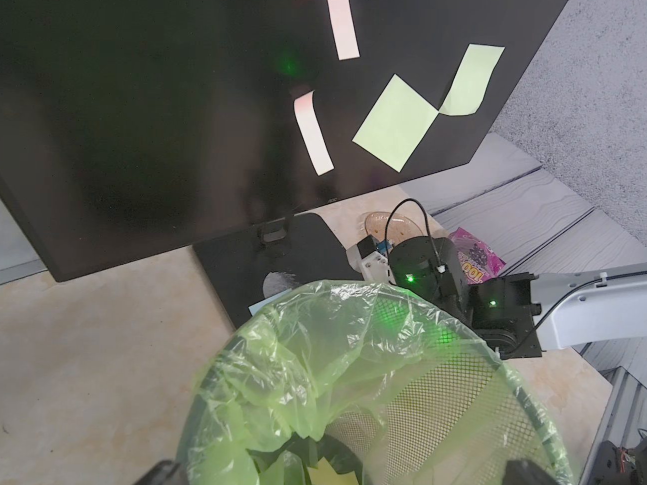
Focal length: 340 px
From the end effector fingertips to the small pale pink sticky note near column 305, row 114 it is 27.7 cm.
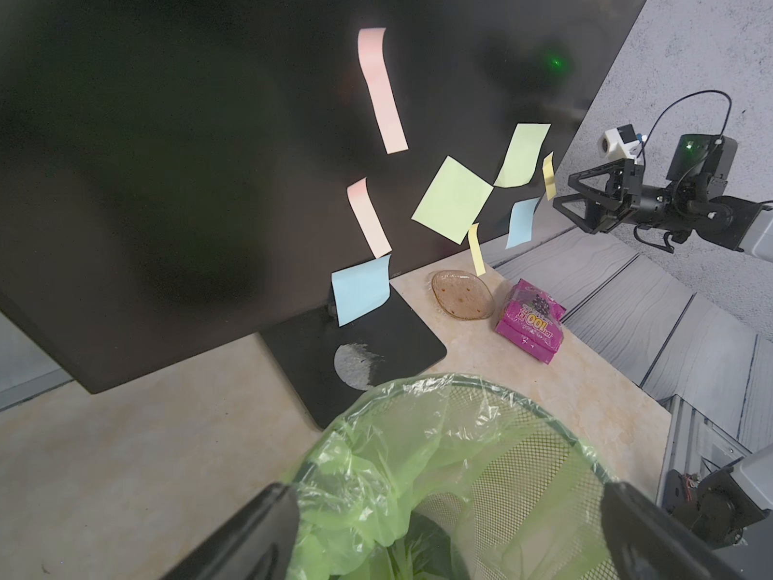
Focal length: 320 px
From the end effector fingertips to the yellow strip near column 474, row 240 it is 40.0 cm.
